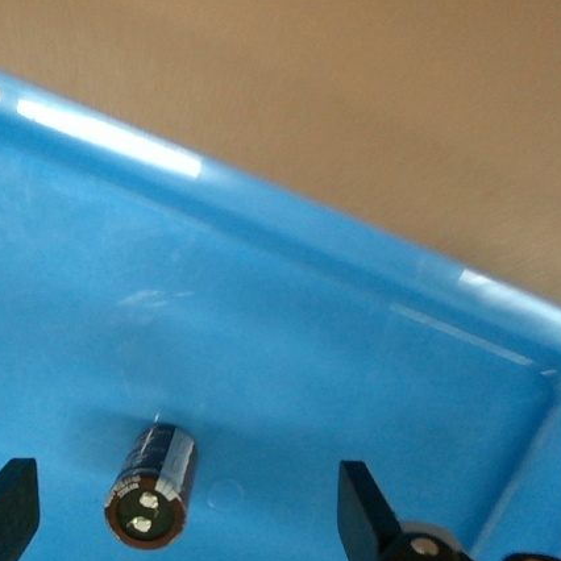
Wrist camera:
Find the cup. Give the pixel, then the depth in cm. cup not found
